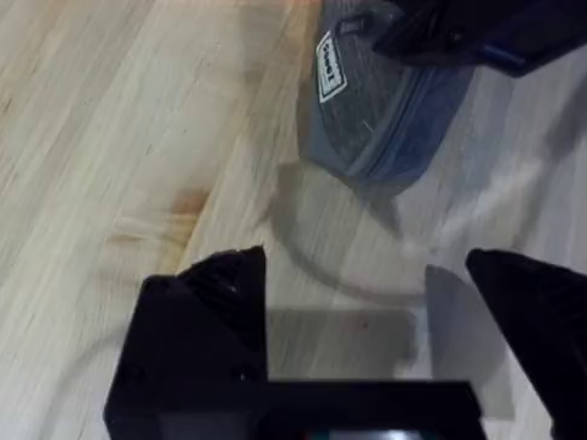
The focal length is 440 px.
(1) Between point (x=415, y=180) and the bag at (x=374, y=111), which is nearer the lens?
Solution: The bag at (x=374, y=111).
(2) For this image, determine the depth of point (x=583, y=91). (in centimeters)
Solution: Approximately 30.8 cm.
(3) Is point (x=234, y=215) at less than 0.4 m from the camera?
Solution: Yes.
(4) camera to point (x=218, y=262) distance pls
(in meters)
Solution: Approximately 0.168 m.
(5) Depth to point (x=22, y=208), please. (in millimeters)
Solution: Approximately 261 mm.
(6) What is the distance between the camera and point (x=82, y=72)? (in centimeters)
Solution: Approximately 28.9 cm.
